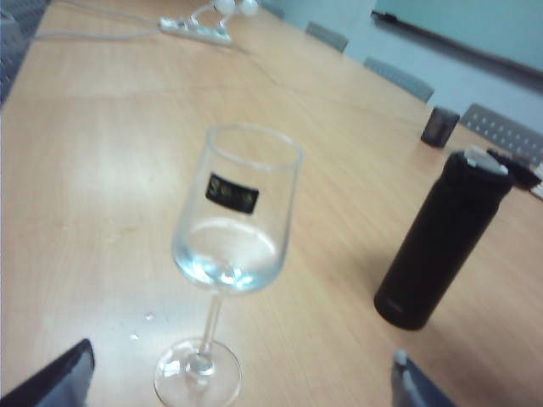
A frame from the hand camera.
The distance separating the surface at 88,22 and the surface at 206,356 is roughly 138.8 cm.
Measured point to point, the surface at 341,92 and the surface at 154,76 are 67.2 cm apart.
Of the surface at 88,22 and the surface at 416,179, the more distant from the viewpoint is the surface at 88,22.
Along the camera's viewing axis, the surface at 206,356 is 34.1 cm out.
